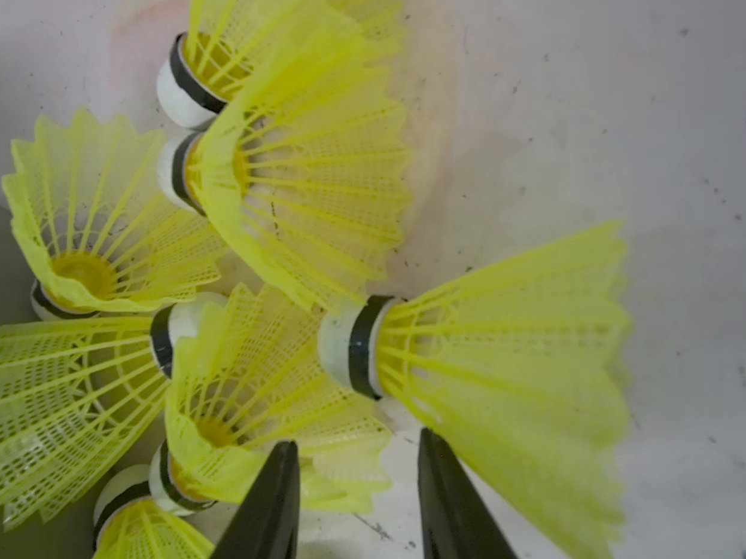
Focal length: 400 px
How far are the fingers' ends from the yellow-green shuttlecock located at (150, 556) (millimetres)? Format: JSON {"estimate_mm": 84}
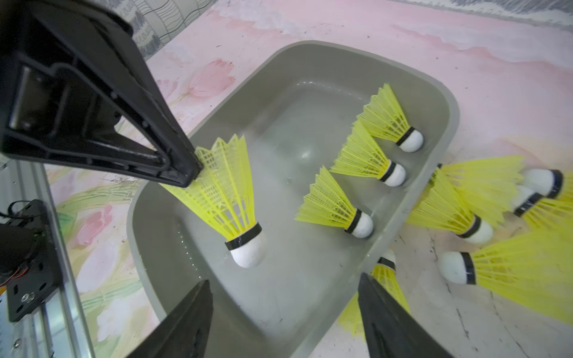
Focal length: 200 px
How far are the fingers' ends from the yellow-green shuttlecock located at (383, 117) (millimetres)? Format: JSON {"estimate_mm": 214}
